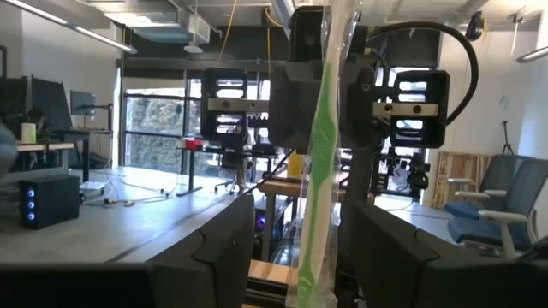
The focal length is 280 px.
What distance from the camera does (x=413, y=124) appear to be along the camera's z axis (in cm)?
20.7

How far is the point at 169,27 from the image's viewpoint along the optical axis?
435.8 cm

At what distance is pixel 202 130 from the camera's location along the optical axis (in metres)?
0.22

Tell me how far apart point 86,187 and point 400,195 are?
161.26 inches

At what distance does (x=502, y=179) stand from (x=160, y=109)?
4879mm

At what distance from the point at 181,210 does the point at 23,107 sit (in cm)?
215.5

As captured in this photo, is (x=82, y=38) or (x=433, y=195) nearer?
(x=433, y=195)

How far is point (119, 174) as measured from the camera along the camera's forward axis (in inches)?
191.41

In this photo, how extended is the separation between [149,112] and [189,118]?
0.82 metres

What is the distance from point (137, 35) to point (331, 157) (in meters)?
5.85

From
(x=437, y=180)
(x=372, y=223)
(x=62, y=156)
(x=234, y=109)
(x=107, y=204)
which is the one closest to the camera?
(x=372, y=223)

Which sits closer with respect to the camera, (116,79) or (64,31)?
(64,31)

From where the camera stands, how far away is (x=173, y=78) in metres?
4.84

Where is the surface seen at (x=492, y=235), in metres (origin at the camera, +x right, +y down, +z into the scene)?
(1.525, 0.557, 1.924)

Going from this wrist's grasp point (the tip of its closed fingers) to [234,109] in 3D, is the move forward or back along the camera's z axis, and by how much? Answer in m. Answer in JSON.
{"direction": "forward", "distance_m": 0.103}

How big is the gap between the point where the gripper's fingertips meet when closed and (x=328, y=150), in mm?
32

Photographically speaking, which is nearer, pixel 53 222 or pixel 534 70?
pixel 53 222

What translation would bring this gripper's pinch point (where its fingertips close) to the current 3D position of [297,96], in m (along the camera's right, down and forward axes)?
(0.005, -0.060, 0.077)

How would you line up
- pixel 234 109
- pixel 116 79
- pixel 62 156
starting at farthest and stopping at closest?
pixel 116 79 > pixel 62 156 > pixel 234 109

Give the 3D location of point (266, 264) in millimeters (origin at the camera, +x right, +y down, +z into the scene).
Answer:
(-23, 282, 719)

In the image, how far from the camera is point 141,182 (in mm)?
4672

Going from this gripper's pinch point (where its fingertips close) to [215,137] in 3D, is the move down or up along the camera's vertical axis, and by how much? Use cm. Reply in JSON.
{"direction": "up", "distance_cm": 3.4}

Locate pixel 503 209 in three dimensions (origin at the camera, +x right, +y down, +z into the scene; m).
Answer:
(1.746, 0.403, 2.095)

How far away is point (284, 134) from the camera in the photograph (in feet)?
0.63

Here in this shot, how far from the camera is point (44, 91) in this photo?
3360 millimetres

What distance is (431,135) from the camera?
0.662ft

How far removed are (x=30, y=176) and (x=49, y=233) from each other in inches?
26.96
